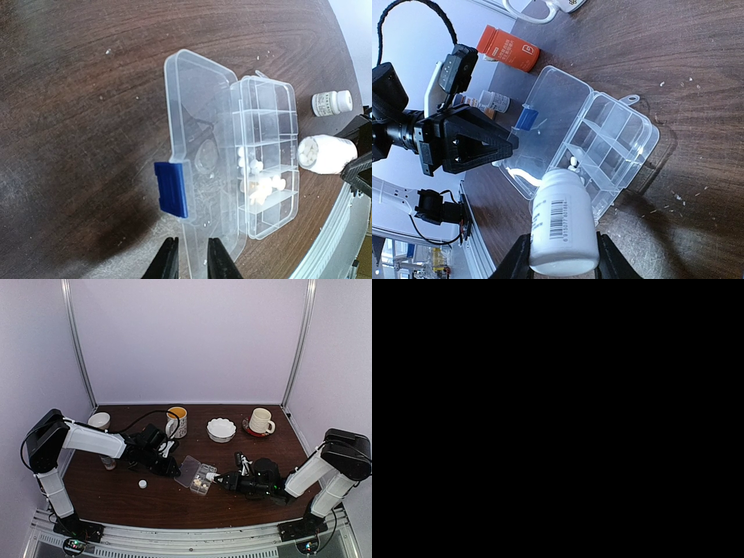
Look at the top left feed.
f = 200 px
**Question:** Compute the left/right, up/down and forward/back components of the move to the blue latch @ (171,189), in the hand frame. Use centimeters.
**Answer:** 1.0 centimeters left; 3.5 centimeters up; 0.5 centimeters forward

